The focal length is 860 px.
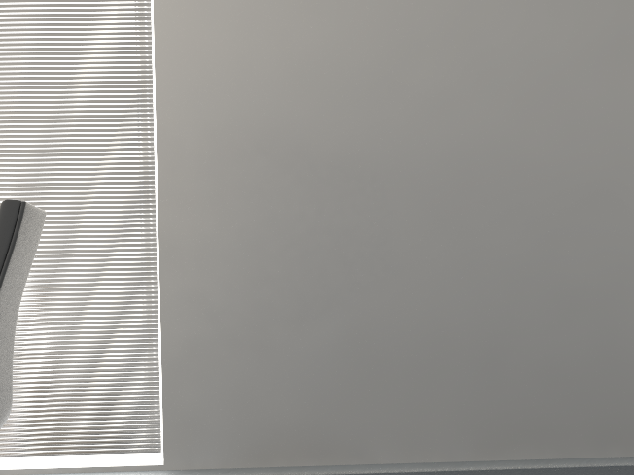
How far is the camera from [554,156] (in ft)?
11.6

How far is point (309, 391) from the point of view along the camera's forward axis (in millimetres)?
3550

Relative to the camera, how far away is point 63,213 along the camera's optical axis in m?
3.66

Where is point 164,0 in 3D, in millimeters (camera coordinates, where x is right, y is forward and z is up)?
(-617, 3593, 966)

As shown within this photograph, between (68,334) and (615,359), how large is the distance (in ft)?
7.47

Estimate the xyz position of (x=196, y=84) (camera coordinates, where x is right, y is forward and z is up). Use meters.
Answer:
(-0.49, 3.58, 0.62)

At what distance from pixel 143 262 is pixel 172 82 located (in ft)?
2.48

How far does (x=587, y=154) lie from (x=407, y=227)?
809 mm

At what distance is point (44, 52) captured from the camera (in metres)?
3.68

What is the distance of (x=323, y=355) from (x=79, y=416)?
41.3 inches

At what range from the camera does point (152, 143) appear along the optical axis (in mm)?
3656

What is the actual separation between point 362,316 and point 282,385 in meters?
0.43

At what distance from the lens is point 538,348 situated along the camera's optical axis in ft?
11.6

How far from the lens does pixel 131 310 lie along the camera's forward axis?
365cm

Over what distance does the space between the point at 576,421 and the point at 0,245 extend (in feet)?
8.18

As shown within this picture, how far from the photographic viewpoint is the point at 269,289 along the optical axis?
3.56 m

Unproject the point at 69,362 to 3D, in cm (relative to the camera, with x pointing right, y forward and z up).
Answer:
(-103, 365, -52)

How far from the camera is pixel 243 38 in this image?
11.7 ft
